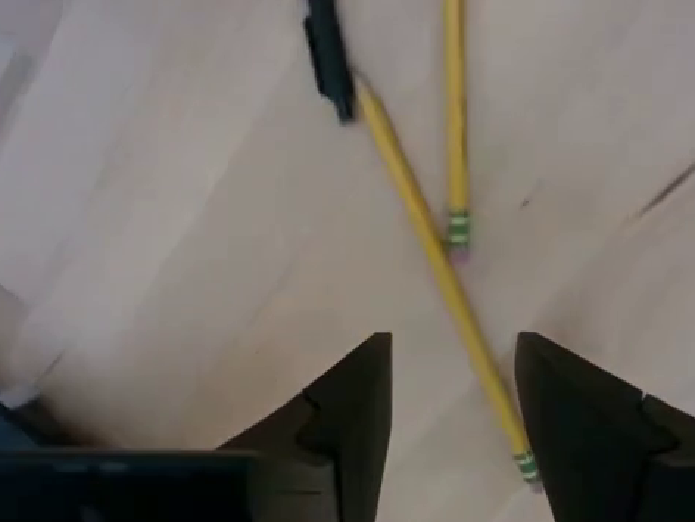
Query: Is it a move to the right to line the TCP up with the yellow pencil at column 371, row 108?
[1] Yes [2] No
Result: [2] No
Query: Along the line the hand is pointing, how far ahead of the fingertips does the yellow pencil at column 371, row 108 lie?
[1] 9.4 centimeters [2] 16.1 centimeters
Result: [1] 9.4 centimeters
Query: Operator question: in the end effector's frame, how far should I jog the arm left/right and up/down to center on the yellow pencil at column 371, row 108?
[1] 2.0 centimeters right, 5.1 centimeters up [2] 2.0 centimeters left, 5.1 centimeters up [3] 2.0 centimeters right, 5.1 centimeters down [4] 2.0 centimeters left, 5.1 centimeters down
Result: [2] 2.0 centimeters left, 5.1 centimeters up
